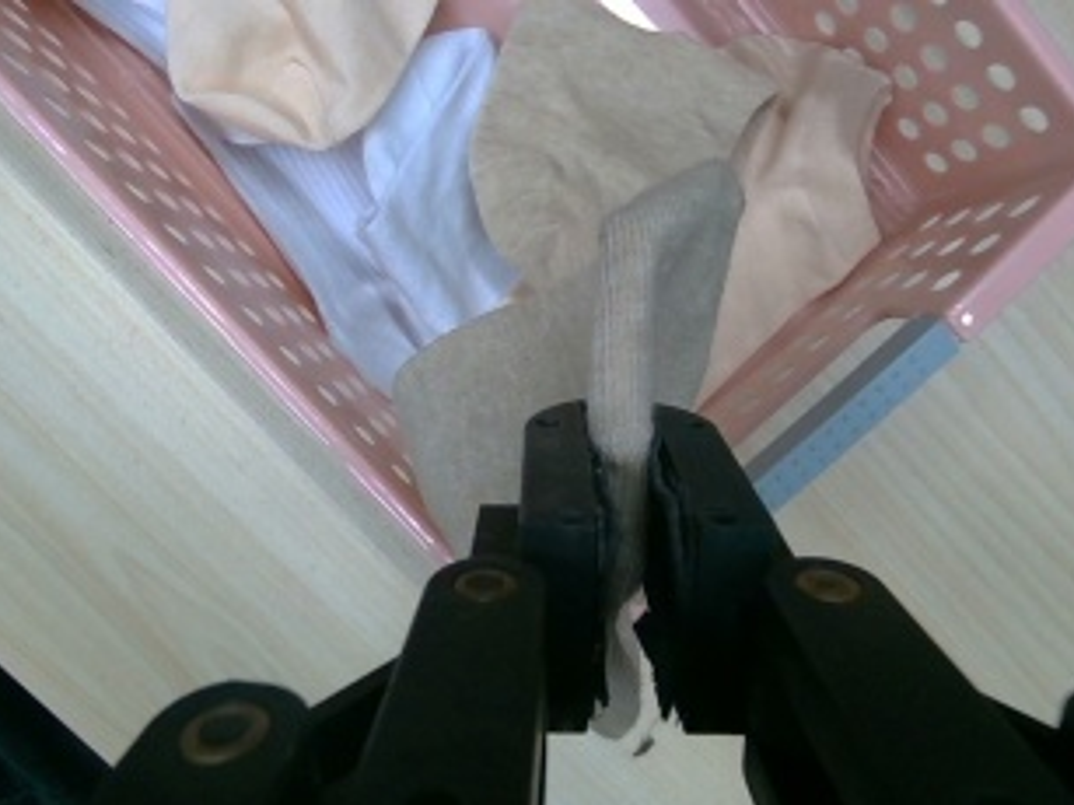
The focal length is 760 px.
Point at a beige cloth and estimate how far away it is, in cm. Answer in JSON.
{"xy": [288, 64], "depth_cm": 24.6}
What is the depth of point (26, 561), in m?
0.29
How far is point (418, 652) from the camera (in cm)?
6.3
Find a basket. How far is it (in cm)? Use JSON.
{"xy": [995, 169], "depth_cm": 23.5}
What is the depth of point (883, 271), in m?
0.26
